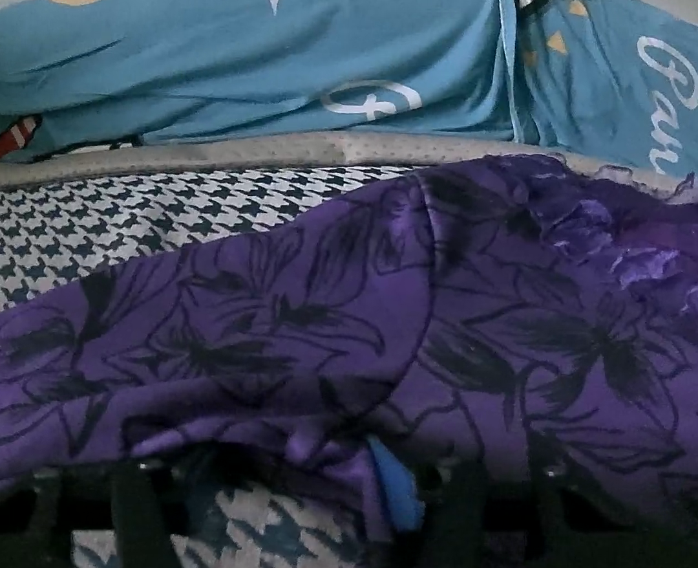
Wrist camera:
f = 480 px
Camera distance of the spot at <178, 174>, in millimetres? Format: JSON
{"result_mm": 346}
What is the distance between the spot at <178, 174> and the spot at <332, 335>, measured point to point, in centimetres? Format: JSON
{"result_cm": 22.5}
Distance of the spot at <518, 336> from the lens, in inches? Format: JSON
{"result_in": 7.5}
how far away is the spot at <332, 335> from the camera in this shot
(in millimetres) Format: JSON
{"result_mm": 189}
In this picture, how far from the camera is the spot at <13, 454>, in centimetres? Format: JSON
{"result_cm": 11.6}
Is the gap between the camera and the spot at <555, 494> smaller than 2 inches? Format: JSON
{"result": false}
